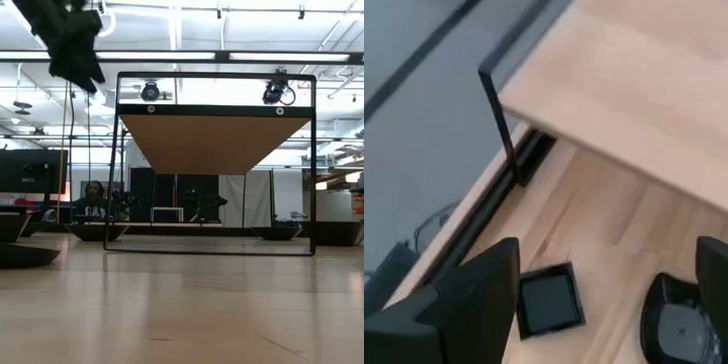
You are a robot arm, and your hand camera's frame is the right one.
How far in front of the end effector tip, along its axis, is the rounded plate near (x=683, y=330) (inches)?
about 6.8 inches

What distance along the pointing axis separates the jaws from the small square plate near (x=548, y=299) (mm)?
about 210 millimeters

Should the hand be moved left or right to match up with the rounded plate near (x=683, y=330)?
right

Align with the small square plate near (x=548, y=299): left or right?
left

